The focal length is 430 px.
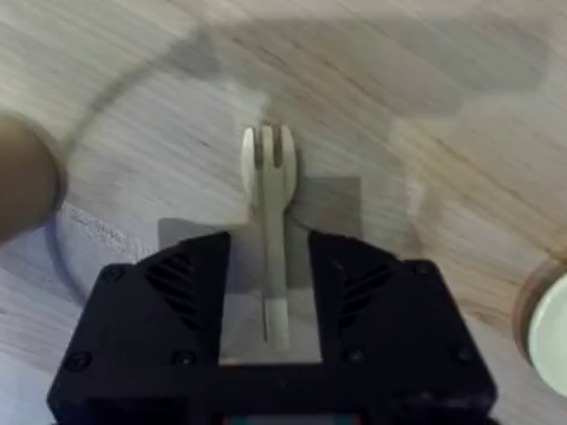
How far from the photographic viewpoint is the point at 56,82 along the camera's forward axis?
18.7cm

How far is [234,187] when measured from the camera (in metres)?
0.202

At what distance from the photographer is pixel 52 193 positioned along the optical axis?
0.194 metres

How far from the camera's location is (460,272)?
216 mm

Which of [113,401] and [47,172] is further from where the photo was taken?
[47,172]

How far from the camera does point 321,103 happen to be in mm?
193

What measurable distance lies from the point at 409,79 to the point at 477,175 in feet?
0.181

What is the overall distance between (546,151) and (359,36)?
101 mm

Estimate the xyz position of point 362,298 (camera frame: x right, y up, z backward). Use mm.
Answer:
(28, -31, -157)

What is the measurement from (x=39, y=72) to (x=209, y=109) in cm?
7.6

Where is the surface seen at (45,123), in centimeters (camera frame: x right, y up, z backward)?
(-10.8, 4.1, -19.1)

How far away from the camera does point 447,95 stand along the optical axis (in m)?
0.194

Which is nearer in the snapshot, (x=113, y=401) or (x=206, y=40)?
(x=113, y=401)

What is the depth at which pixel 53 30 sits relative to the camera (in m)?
0.181

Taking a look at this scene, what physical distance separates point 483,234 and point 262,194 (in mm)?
108

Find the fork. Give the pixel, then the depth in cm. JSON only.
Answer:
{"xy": [268, 213], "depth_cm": 20.2}

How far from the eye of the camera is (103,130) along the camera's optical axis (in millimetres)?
193
